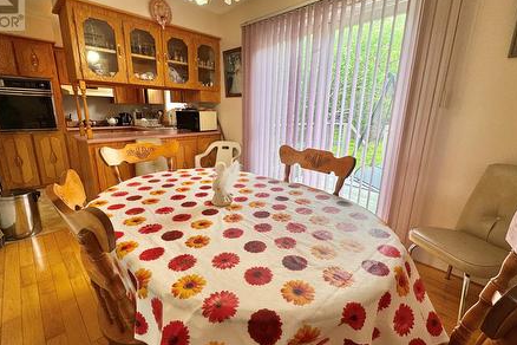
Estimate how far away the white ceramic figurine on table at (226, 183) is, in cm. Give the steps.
Edges: (233, 160), (225, 206)
True size ≈ 20.7 cm
Apparent size = √((233 - 225)² + (206 - 160)²) = 47 px
Focal length ≈ 230 px
Distance = focal length × true size / apparent size = 230 × 20.7 / 47 = 101.3 cm
